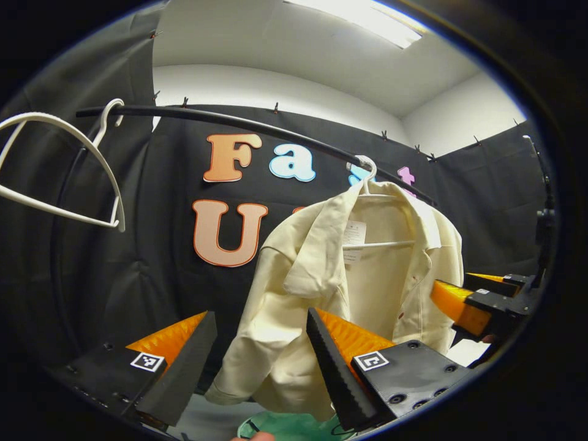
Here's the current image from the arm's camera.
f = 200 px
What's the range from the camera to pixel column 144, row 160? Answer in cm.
66.3
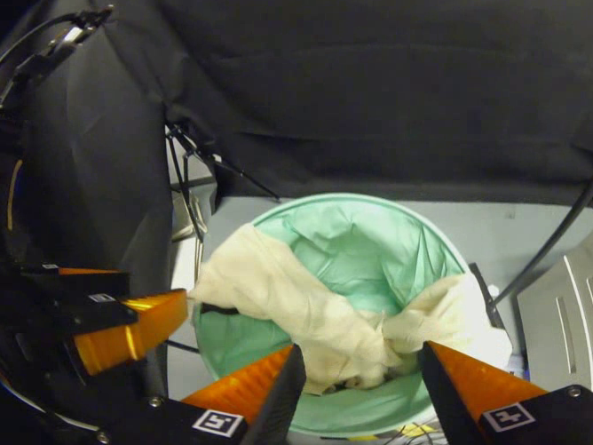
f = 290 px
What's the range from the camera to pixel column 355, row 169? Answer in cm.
99.2
